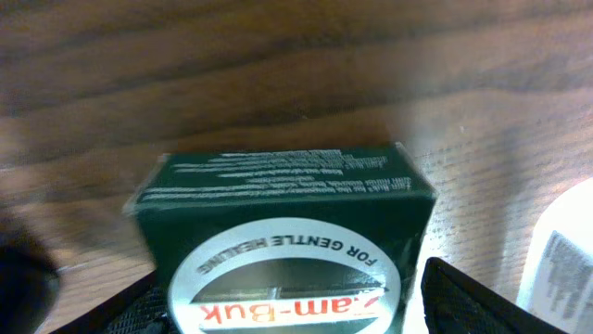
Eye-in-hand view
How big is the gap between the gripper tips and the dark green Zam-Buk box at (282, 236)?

Around 0.038 m

